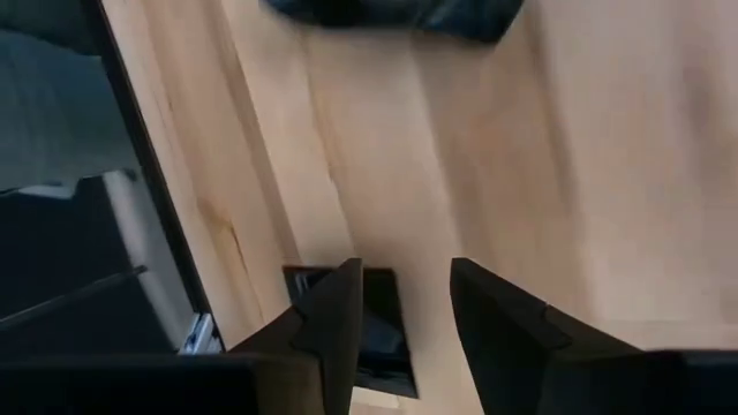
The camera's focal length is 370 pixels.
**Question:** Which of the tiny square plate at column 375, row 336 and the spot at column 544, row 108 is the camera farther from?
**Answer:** The tiny square plate at column 375, row 336, it's more distant.

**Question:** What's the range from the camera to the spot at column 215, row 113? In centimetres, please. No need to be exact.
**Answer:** 20 centimetres from the camera.

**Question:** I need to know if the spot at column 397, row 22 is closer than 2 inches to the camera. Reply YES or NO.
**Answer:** NO.

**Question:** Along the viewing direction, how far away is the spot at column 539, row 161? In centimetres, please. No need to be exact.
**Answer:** About 13 centimetres.

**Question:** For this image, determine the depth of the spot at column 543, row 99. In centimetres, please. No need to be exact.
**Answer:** Maybe 12 centimetres.

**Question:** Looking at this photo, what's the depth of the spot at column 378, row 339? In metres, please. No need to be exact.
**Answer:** Looks like 0.18 metres.

